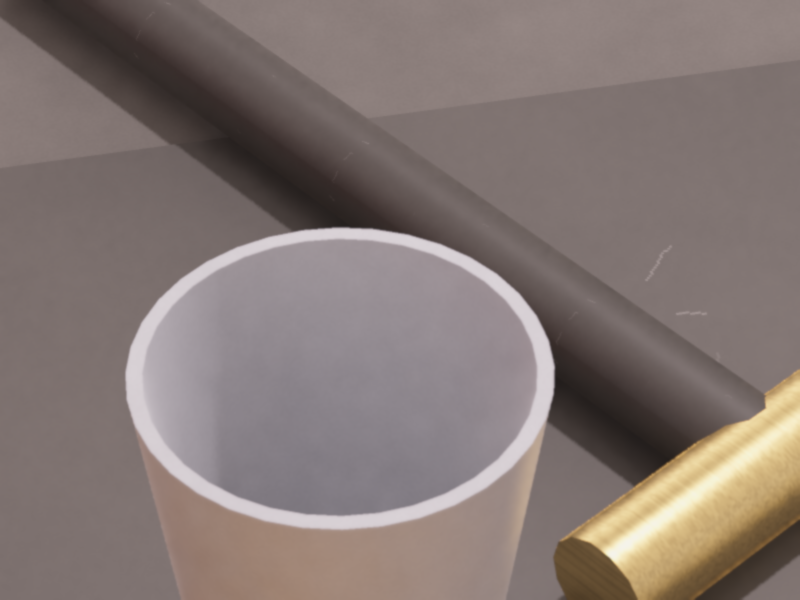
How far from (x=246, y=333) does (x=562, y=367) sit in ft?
0.37

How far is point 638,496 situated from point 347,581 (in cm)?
11.3

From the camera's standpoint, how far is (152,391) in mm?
494

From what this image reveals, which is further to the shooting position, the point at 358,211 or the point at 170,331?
the point at 358,211

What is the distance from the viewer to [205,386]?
51.8cm

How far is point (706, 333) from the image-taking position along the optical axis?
2.096 feet

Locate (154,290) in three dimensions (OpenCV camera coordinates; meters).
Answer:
(-0.060, -0.002, 0.650)

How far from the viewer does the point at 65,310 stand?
0.64 meters

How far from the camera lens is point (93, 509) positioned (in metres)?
0.60

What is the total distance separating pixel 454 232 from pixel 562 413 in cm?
5.1

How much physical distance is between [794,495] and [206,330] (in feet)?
0.47

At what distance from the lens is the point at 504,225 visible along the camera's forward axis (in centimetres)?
62.9

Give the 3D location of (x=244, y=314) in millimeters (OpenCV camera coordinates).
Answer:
(-30, 3, 517)

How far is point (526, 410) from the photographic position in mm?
497

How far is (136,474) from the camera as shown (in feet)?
1.98

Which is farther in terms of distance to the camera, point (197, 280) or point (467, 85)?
point (467, 85)

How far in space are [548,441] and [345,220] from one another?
0.08 meters

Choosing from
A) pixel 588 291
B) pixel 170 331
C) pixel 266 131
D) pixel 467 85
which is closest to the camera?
pixel 170 331

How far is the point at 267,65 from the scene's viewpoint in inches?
26.55

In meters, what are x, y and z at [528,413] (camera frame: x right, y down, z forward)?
(0.024, 0.021, 0.493)

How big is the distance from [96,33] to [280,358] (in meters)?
0.21

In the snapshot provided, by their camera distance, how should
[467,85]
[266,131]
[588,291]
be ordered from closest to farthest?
[588,291] < [266,131] < [467,85]

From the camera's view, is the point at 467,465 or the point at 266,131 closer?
the point at 467,465
